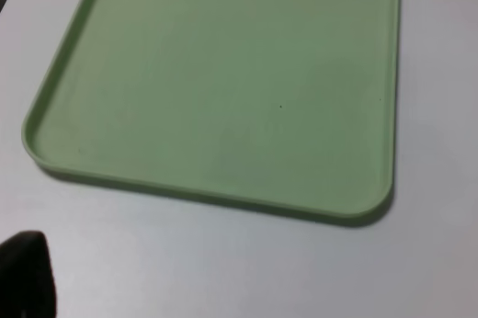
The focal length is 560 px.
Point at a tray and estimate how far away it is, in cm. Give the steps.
Position in the image: (239, 60)
Edges: (58, 53), (397, 65)
Apparent size = sqrt((397 - 58)**2 + (65 - 53)**2) = 339 px
Actual size ~ 27.2 cm
Depth = focal length * actual size / apparent size = 560 * 27.2 / 339 = 44.9 cm
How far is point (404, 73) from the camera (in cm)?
45.7
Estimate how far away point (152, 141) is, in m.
0.41
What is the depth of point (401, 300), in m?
0.36
